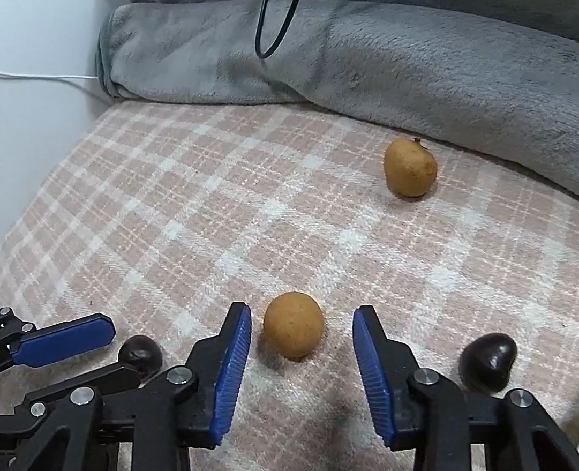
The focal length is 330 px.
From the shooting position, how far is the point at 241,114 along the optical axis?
0.238 m

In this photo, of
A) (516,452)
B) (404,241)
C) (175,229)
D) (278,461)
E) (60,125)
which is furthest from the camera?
(60,125)

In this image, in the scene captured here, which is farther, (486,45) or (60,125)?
(60,125)

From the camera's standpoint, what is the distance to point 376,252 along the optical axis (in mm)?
154

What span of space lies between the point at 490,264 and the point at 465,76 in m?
0.098

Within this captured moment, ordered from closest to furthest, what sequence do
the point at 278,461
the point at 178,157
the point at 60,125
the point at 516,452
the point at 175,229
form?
the point at 516,452
the point at 278,461
the point at 175,229
the point at 178,157
the point at 60,125

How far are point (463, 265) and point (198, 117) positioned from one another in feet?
0.721

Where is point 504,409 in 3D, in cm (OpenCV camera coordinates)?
(5.4, 4.5, 6.2)

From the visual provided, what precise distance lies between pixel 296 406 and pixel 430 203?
0.119 meters

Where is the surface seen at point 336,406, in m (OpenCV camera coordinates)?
(0.019, 0.070, 0.121)

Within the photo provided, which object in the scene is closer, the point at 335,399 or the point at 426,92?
the point at 335,399

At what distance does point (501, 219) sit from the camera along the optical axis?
5.73 inches

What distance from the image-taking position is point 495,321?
122mm

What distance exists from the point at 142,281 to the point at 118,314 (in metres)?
0.024

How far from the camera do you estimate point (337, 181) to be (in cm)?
18.2

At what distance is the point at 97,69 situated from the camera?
0.277 m

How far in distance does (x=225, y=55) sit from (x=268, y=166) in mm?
107

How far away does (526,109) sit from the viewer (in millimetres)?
129

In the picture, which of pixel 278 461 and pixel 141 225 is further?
pixel 141 225

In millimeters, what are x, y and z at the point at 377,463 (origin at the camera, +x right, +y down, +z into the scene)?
(34, 90, 104)

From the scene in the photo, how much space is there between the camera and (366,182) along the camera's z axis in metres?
0.177

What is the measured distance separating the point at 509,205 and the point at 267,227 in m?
0.133

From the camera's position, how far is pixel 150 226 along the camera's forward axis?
19.7 centimetres
